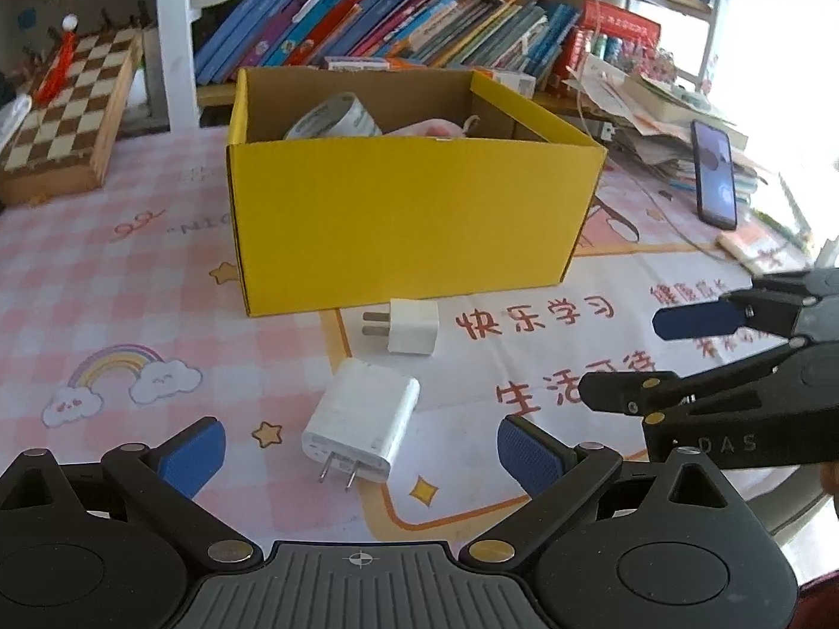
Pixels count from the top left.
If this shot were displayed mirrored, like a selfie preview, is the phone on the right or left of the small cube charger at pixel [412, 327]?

left

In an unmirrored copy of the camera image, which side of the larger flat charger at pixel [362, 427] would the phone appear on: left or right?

right

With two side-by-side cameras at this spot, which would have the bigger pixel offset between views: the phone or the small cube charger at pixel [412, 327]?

the small cube charger

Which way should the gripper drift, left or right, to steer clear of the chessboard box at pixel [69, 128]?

right

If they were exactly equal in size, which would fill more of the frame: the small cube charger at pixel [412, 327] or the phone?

the small cube charger

